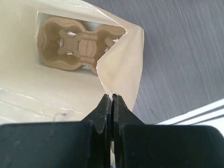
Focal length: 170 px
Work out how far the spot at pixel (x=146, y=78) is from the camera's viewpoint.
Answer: It's about 390mm away.
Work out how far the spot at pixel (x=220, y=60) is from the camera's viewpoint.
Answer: It's about 368mm away.
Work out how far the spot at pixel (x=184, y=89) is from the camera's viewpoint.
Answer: It's about 389mm away.
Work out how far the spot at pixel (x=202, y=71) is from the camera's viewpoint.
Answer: It's about 376mm away.
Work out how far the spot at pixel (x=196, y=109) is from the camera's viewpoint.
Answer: It's about 395mm away.
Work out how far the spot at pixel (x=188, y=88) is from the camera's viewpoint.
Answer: It's about 387mm away.
